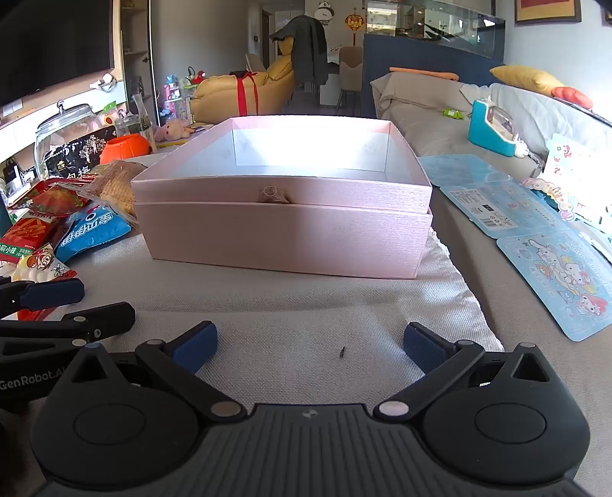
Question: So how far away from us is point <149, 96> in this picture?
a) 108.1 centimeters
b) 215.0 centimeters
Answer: b) 215.0 centimeters

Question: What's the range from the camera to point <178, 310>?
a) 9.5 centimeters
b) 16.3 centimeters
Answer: b) 16.3 centimeters

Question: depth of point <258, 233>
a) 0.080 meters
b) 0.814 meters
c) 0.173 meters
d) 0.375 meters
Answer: c) 0.173 meters

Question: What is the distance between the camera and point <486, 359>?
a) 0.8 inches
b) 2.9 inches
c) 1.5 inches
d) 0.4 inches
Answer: b) 2.9 inches

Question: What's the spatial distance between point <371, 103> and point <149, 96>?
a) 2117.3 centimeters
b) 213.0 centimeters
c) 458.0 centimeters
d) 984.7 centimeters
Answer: b) 213.0 centimeters

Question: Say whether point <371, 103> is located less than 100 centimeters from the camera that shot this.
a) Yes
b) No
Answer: b) No

